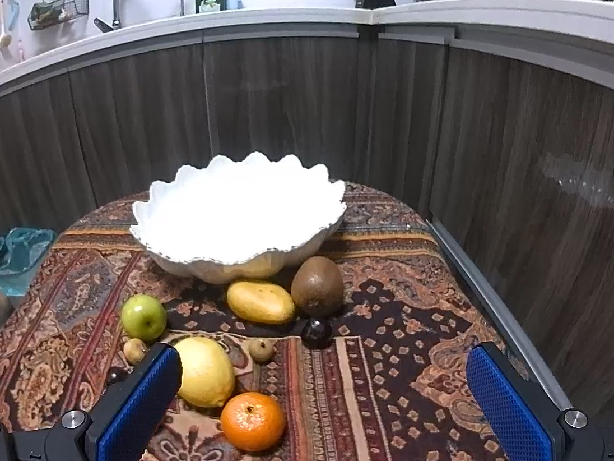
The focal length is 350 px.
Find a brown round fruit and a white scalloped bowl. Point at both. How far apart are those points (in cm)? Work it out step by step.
Brown round fruit: pixel (316, 291), depth ≈ 32.7 cm
White scalloped bowl: pixel (229, 220), depth ≈ 50.3 cm
Gap across the image ≈ 15.6 cm
Depth gap = 50.3 − 32.7 = 17.6 cm
Distance = √(gap across the image² + depth gap²) = √(15.6² + 17.6²) = 23.5 cm
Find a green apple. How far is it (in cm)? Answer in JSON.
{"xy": [142, 312], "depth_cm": 29.9}
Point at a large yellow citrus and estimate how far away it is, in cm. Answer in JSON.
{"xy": [207, 372], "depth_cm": 24.3}
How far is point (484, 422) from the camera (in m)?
0.243
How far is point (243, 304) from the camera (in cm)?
33.3
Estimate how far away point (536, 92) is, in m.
0.313
